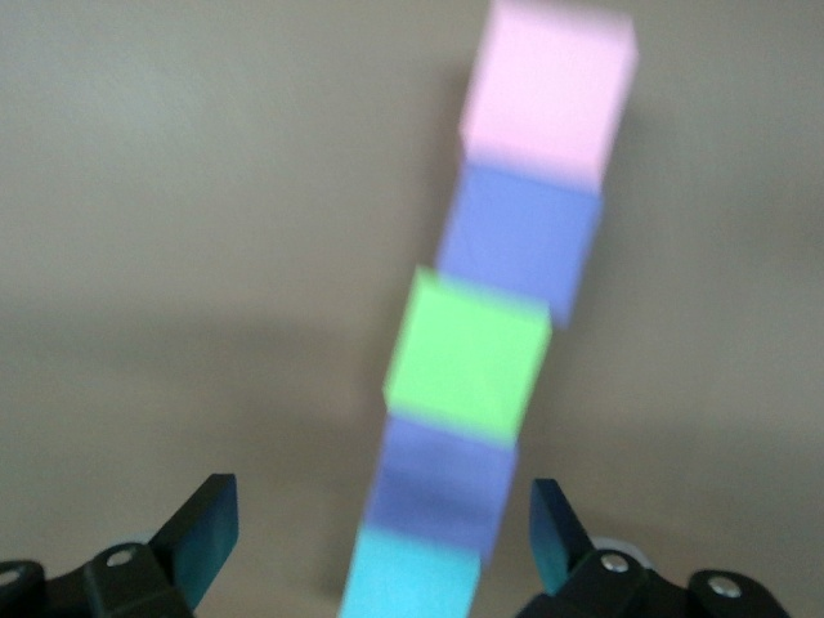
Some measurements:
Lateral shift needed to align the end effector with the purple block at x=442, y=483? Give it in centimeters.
right 2 centimeters
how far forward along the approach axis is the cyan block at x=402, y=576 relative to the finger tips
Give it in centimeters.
6 centimeters
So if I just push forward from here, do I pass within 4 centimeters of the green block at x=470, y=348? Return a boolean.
false
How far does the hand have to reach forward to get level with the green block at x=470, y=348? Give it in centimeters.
6 centimeters
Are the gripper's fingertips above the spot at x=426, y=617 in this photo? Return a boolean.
true
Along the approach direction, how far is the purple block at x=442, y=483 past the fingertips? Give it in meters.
0.06 meters
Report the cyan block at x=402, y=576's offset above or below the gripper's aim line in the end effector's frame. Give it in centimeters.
down 7 centimeters
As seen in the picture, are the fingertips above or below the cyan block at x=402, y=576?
above
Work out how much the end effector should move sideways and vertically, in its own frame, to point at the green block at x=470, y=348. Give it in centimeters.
right 3 centimeters; up 4 centimeters
